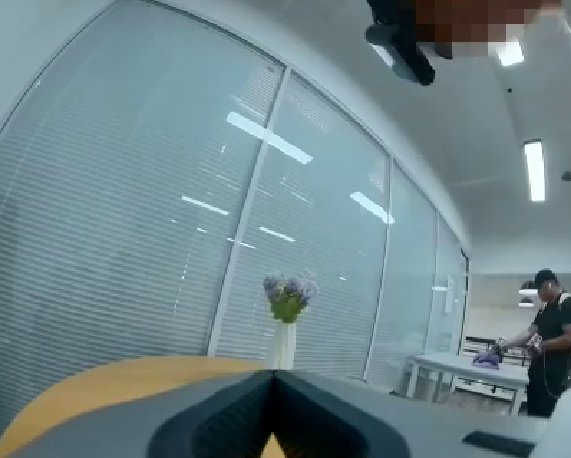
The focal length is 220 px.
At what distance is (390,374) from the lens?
1.389 metres

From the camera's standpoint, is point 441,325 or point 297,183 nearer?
point 297,183

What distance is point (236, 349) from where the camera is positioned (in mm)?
775

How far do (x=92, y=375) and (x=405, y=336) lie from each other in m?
1.991

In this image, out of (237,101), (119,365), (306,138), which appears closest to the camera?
(119,365)

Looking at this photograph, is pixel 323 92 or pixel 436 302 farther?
pixel 436 302

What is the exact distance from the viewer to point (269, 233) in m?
0.961

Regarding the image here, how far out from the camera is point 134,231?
660mm

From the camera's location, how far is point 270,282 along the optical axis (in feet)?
1.571

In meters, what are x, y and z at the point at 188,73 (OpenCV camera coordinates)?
(-0.432, -0.744, 0.878)

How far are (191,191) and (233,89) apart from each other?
23.28 inches

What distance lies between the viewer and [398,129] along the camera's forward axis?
198.8 centimetres

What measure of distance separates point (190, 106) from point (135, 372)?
1011 millimetres

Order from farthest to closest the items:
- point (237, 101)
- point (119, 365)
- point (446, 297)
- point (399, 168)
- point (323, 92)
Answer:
point (446, 297)
point (399, 168)
point (323, 92)
point (237, 101)
point (119, 365)

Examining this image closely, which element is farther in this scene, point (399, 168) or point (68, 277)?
point (399, 168)

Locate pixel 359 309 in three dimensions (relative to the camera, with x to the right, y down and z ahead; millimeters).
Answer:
(461, 481, 1233)

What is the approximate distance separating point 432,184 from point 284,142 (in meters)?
2.077

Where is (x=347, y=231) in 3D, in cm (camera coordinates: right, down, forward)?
(36.8, 1.2, 126.6)

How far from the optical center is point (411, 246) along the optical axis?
68.47 inches

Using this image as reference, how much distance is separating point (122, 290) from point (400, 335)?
1.864m

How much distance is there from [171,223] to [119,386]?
1.853 ft

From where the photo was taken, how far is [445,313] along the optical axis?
2.195 m

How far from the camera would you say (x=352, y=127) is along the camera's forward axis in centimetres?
149.5
